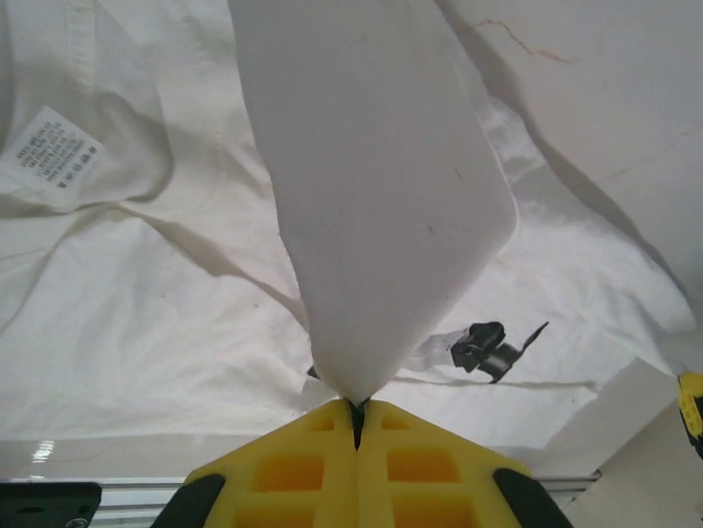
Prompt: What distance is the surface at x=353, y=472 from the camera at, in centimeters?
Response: 6.3

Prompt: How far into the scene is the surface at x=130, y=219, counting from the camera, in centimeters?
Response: 22.7

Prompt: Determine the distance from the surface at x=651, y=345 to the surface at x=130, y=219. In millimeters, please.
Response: 530

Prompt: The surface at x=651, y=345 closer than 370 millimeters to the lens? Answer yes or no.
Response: No.

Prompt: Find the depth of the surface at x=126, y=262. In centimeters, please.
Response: 24.0

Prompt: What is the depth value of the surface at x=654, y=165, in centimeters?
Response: 35.4

